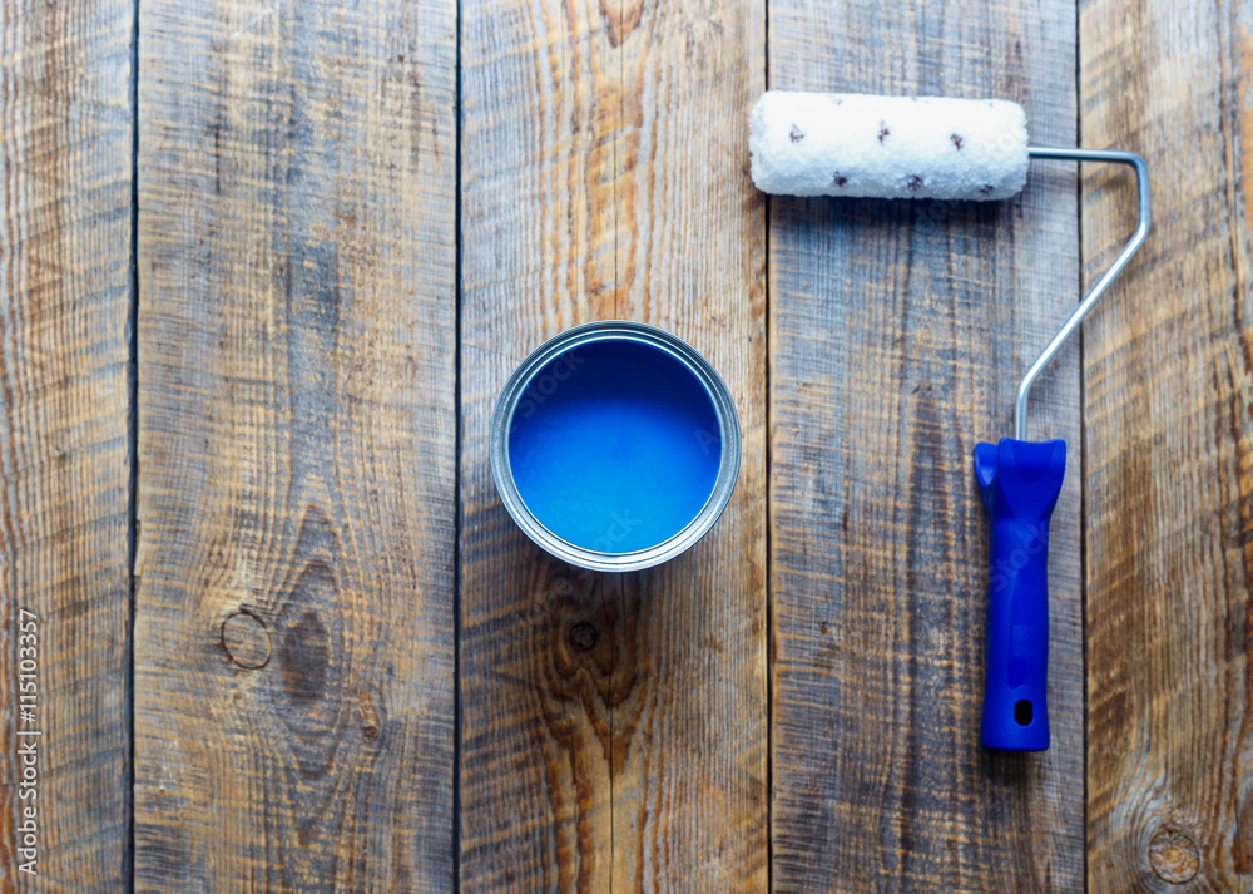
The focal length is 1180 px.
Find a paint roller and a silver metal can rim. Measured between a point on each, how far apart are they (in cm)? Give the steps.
Paint roller: pixel (1004, 467), depth ≈ 47.8 cm
Silver metal can rim: pixel (682, 357), depth ≈ 44.5 cm
Offset in the image plane ≈ 13.8 cm
Depth offset = 47.8 - 44.5 = 3.3 cm
Straight-line distance = √(offset in the image plane² + depth offset²) = √(13.8² + 3.3²) = 14.2 cm
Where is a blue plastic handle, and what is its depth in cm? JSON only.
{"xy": [1018, 588], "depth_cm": 47.8}
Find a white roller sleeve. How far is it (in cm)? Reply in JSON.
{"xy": [886, 146], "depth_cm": 46.8}
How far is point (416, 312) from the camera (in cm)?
48.4
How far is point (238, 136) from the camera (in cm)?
48.3
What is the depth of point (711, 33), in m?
0.49
